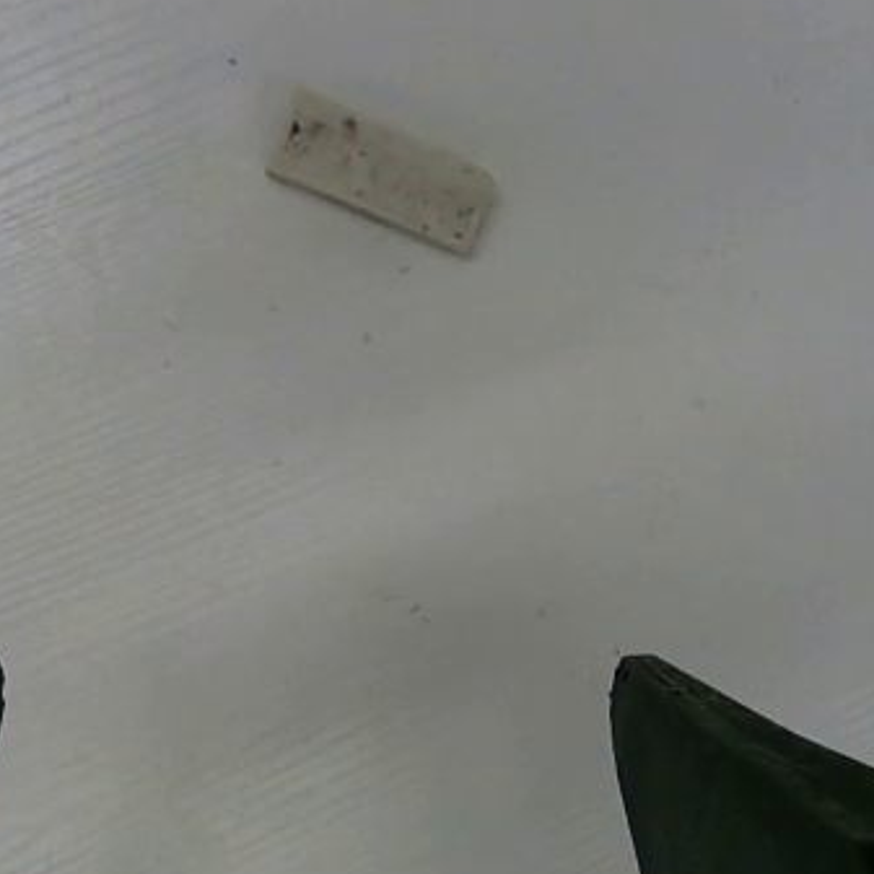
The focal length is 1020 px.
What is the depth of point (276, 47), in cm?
24.7
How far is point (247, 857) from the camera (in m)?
0.282
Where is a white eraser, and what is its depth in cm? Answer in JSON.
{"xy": [413, 188], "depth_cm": 24.7}
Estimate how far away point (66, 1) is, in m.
0.239
